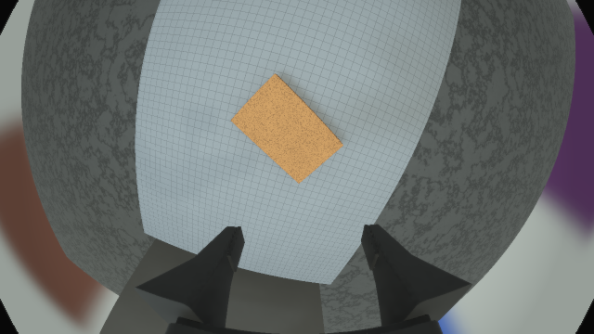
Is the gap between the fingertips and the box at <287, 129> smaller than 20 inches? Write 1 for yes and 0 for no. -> 1
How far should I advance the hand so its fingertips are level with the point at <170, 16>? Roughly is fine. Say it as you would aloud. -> Ten inches.
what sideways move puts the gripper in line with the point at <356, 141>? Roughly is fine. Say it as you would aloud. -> Right by four inches.
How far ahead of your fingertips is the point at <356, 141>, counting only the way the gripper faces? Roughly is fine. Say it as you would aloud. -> Eleven inches.
